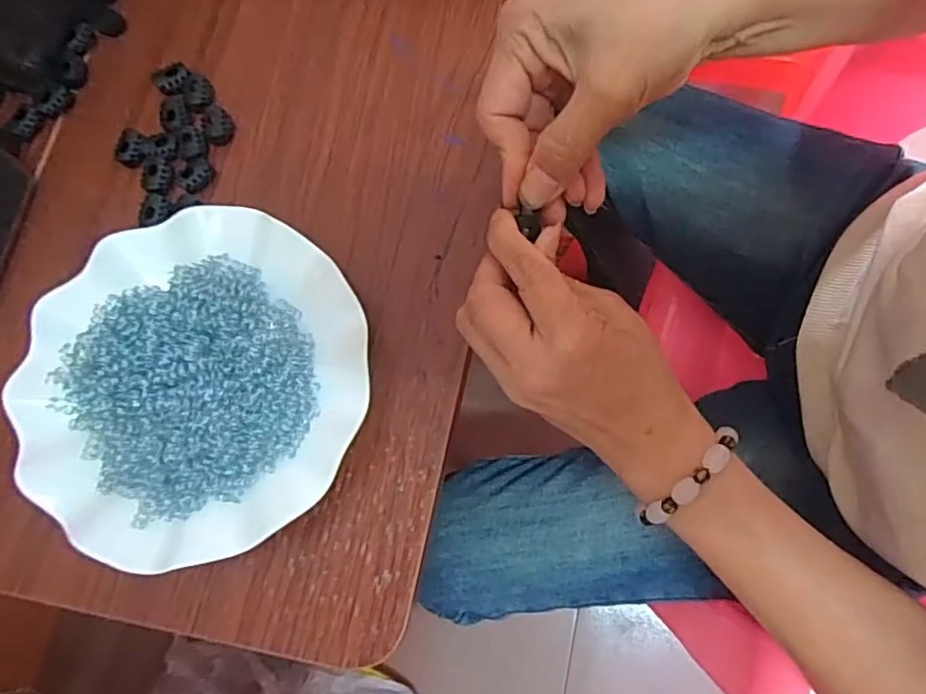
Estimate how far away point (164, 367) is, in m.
0.30
